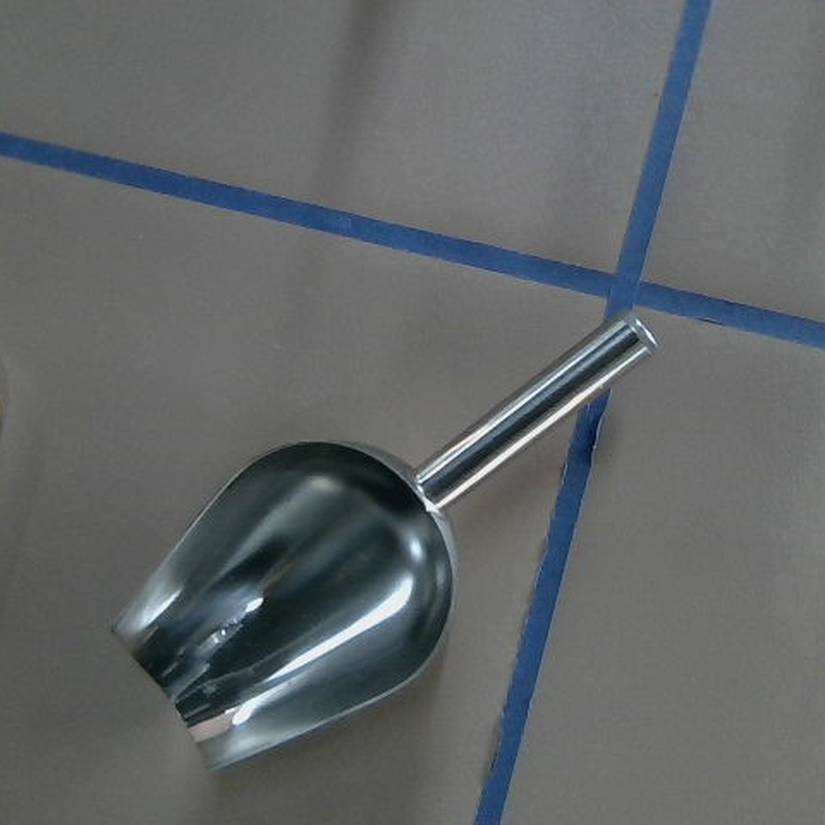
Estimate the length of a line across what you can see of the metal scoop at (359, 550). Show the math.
Physical size ≈ 22.9 cm
Endpoints: (165, 692), (652, 339)
Size in pixels = √((652 − 165)² + (692 − 339)²) = 601 px
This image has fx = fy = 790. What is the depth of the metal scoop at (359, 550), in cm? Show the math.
Depth = focal length × physical size / size in pixels = 790 × 22.9 / 601 = 30.1 cm
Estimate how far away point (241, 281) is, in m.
0.335
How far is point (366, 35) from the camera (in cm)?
33.5
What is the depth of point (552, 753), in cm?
31.7
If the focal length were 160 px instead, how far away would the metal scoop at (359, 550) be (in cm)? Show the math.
Depth = focal length × physical size / size in pixels = 160 × 22.9 / 601 = 6.1 cm
